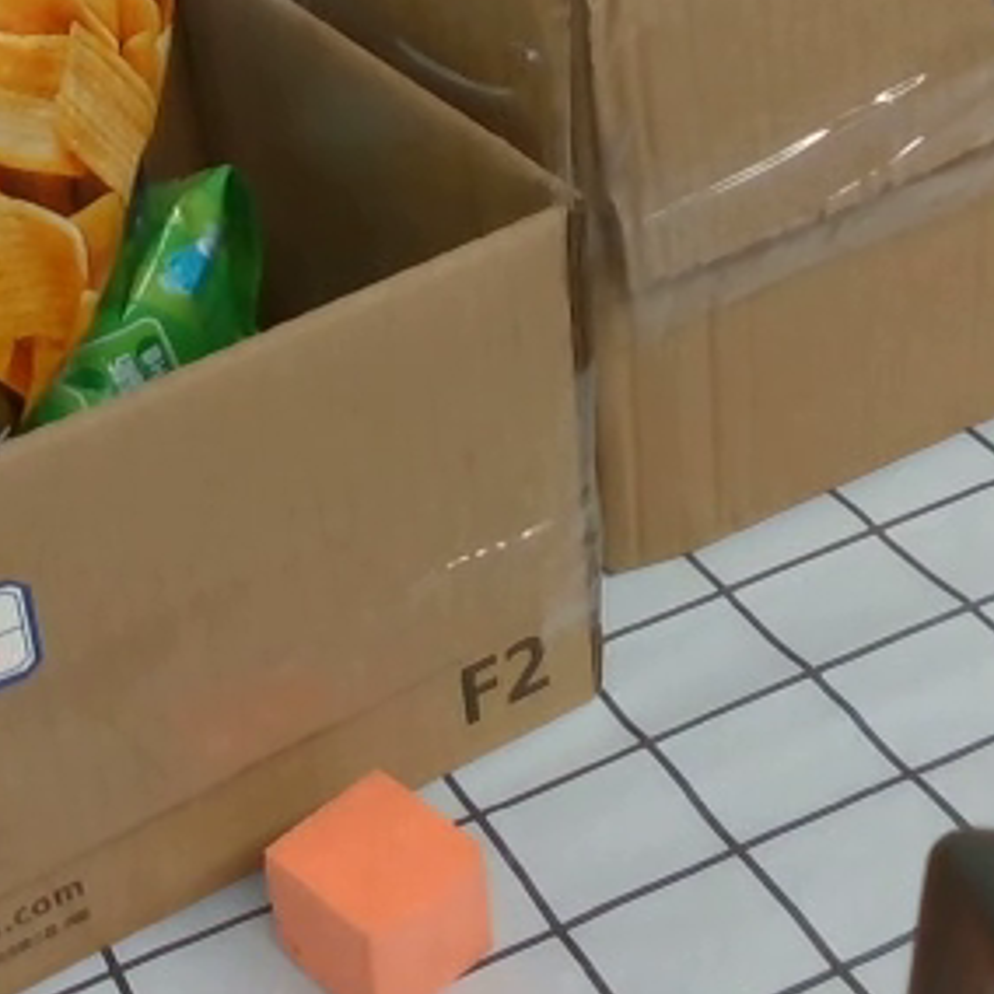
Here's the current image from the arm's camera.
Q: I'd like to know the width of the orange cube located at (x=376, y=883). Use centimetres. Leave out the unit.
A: 5.0
